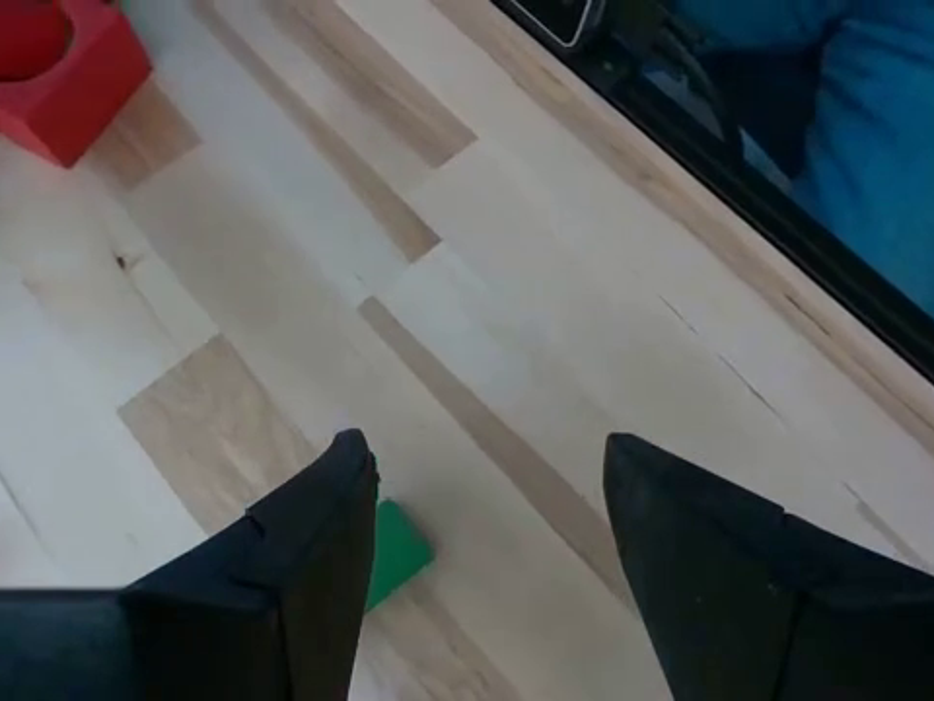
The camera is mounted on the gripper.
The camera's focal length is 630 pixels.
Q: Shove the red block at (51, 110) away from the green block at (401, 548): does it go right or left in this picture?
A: Left
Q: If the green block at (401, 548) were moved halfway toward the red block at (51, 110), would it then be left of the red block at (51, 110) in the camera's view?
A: No
